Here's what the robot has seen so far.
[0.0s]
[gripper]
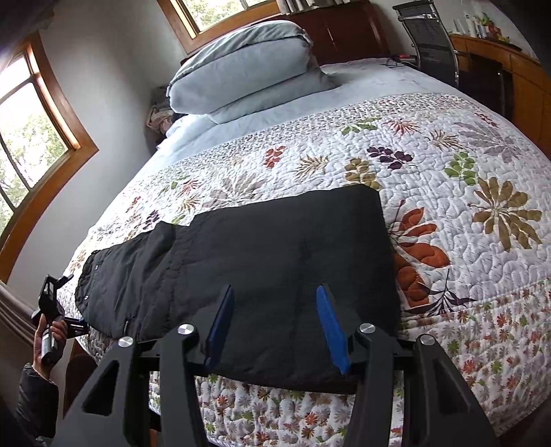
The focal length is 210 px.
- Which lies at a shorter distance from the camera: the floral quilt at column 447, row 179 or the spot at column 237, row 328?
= spot at column 237, row 328
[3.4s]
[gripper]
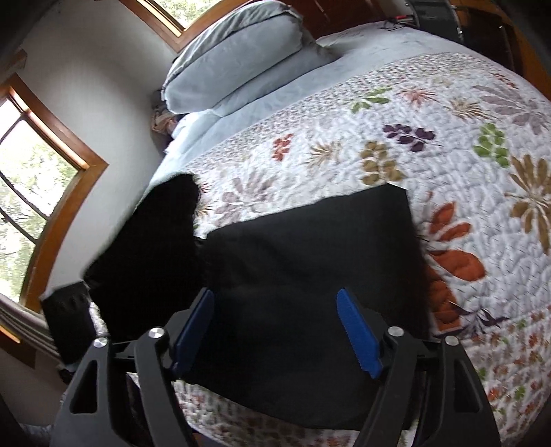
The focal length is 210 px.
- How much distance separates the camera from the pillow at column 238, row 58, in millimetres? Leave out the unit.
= 655
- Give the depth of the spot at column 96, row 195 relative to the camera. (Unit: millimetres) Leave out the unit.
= 1212
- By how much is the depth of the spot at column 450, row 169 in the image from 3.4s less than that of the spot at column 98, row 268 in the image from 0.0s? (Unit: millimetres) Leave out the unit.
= 195
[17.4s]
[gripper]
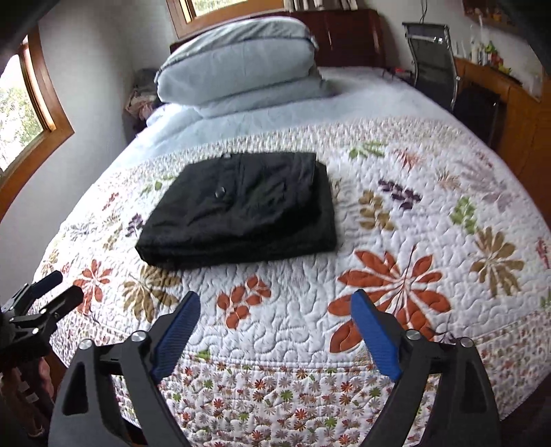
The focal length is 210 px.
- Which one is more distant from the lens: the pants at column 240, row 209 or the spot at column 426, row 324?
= pants at column 240, row 209
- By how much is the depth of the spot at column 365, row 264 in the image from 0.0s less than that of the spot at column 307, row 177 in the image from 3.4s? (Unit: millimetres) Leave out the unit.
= 171
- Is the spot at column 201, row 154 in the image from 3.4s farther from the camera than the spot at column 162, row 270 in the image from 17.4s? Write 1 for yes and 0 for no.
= 1
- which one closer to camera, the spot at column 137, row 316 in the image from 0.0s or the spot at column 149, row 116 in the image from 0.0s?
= spot at column 137, row 316 in the image from 0.0s
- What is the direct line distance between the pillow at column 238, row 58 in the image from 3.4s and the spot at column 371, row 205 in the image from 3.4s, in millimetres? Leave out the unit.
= 891
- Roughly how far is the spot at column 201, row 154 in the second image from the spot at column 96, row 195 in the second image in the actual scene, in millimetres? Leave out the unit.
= 1191
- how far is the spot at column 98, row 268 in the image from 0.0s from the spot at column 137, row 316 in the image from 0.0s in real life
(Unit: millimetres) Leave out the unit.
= 254
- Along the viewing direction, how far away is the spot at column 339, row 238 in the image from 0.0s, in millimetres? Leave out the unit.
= 195
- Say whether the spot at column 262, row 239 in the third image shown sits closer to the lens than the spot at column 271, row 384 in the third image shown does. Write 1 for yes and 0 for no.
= 0
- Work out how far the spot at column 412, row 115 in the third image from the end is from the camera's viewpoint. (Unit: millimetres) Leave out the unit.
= 385
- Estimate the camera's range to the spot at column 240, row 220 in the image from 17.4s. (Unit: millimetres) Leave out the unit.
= 295
